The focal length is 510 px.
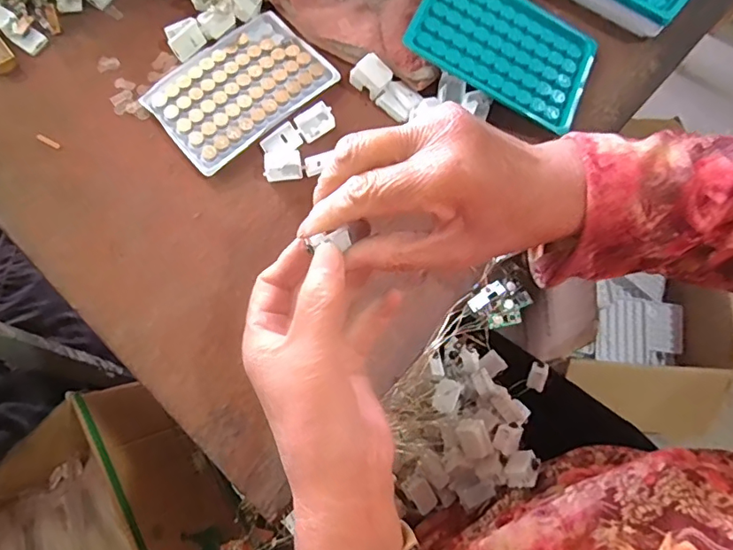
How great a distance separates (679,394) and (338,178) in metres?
0.914

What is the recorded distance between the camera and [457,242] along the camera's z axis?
0.242 metres

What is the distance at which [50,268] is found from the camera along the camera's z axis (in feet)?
1.093

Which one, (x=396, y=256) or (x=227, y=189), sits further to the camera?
(x=227, y=189)

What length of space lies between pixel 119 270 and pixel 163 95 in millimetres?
140

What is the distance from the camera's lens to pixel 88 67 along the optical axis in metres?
0.392

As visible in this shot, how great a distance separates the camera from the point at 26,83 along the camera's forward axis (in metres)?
0.387

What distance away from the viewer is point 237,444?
0.305 m

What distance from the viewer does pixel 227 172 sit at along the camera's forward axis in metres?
0.364

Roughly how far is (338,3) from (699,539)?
400mm

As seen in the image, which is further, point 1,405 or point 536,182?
point 1,405

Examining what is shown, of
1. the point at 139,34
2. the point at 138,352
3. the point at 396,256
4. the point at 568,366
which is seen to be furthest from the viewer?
the point at 568,366

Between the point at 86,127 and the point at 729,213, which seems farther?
the point at 86,127

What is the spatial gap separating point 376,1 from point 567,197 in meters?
0.252

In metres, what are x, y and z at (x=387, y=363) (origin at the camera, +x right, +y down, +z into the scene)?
(0.011, 0.056, 0.324)

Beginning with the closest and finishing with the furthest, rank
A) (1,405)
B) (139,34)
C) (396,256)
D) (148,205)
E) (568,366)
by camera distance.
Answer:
1. (396,256)
2. (148,205)
3. (139,34)
4. (1,405)
5. (568,366)

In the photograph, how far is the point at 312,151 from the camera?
376 millimetres

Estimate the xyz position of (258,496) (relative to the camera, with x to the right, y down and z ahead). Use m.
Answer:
(-0.065, 0.132, 0.298)

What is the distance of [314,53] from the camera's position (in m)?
0.391

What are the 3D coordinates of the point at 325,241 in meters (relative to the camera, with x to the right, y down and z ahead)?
(-0.021, -0.016, 0.242)

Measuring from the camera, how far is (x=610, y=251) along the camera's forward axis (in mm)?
288

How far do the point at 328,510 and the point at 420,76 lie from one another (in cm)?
30.1

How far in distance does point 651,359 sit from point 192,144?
1011 millimetres
